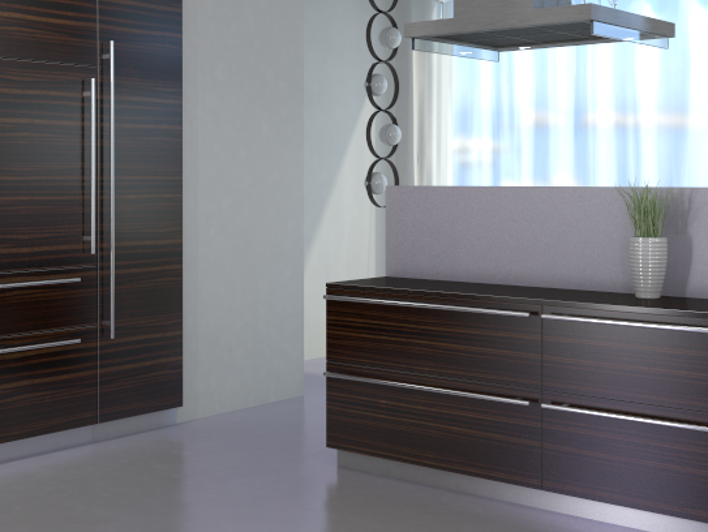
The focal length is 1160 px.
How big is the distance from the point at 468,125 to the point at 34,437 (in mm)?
4512

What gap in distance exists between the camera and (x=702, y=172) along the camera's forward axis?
7.80 m

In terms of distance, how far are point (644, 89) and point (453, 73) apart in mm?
1506

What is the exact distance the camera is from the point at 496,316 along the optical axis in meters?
4.85

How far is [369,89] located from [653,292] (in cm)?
358

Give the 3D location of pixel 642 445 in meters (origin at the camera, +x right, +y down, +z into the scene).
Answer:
(1.07, 0.67, 4.51)

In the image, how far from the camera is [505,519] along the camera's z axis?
4685 mm

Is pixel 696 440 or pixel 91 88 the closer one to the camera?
pixel 696 440

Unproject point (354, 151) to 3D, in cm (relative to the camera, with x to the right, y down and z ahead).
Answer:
(0, -88, 891)

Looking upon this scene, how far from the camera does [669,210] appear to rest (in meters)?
4.87

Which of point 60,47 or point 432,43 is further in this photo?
point 432,43

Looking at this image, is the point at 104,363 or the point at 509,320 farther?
the point at 104,363

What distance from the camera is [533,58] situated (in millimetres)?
8433

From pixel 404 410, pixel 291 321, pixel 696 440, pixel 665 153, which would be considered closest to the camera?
pixel 696 440

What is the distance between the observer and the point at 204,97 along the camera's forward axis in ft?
20.9

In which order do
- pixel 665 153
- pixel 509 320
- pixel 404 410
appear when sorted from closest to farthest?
pixel 509 320 → pixel 404 410 → pixel 665 153

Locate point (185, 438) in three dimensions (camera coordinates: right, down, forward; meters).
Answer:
(-0.87, 0.89, 5.96)

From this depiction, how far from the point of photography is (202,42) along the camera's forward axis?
633 cm

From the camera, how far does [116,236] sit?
583cm

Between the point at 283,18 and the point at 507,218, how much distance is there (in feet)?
7.50

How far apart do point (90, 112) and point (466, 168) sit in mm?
3899

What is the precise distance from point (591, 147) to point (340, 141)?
1.83 m

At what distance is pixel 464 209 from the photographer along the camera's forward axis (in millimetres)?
5457
